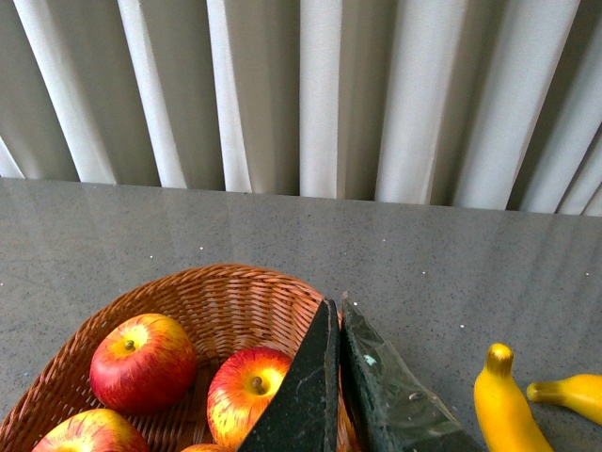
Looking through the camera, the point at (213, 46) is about 0.494 m away.
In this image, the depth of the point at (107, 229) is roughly 0.555 m.
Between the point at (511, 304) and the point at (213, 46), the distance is 0.493 m.
